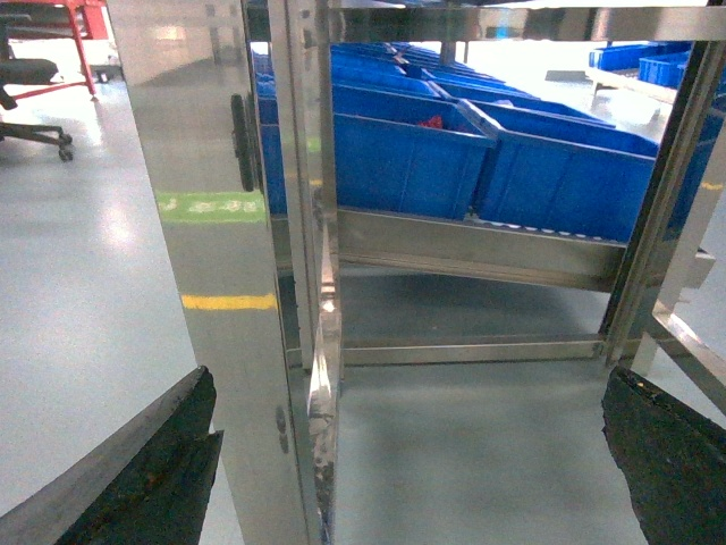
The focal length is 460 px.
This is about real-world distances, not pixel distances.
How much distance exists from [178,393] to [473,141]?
2.526 ft

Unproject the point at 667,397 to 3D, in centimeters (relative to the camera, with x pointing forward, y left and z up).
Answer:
(8.5, -5.6, -2.2)

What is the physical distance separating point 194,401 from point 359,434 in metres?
0.74

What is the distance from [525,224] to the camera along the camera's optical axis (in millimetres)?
892

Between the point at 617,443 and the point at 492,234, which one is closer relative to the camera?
the point at 617,443

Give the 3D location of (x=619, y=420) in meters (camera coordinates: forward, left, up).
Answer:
(0.094, -0.053, -0.029)

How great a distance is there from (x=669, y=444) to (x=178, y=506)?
0.289 ft

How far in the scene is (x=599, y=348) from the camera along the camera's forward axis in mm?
921

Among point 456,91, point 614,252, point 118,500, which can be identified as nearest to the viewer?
point 118,500

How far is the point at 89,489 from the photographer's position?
6.4 centimetres

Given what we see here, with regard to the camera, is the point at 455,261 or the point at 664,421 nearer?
the point at 664,421

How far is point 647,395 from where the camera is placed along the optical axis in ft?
0.28

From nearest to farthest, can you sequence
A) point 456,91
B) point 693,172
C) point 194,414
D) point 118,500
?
point 118,500 → point 194,414 → point 693,172 → point 456,91

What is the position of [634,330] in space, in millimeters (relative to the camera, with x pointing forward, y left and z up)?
(836, -492, -89)

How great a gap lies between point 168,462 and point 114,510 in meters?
0.01

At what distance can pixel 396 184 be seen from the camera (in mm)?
822

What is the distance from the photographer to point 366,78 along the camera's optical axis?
4.648 ft

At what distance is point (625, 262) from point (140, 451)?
92.5cm

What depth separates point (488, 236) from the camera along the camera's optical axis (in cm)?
83.0

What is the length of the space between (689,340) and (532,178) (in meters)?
0.37

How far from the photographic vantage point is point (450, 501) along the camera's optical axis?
68.3 centimetres

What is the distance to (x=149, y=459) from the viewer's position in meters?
0.07

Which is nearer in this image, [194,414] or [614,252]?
[194,414]
